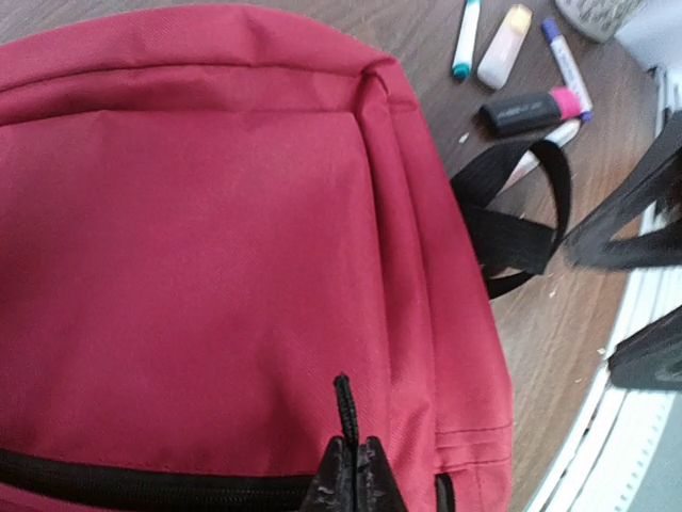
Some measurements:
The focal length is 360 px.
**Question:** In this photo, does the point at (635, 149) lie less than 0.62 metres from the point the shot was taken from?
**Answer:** Yep.

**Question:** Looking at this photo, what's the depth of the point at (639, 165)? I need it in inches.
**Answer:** About 3.8 inches.

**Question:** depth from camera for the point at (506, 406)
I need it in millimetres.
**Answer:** About 139 millimetres.

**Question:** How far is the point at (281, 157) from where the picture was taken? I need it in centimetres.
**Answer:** About 14.0 centimetres.

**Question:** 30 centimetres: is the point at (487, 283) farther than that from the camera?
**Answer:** Nope.

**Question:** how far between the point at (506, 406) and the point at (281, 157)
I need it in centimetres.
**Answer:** About 14.3 centimetres.

